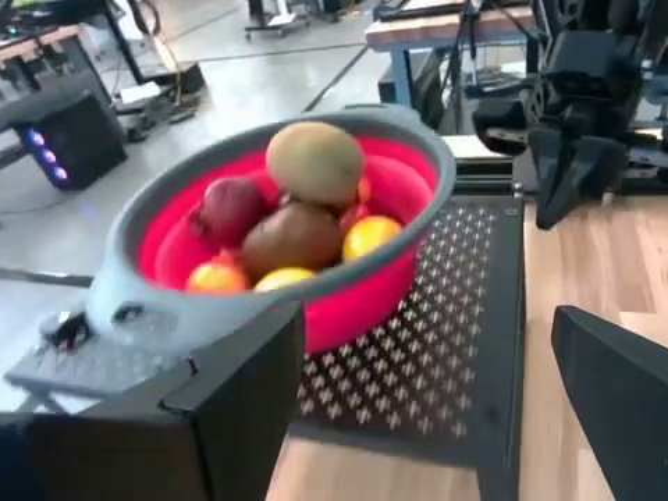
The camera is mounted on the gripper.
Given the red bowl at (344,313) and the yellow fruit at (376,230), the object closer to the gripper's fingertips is the red bowl.
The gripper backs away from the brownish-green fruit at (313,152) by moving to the right.
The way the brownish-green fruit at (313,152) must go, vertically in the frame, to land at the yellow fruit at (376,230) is down.
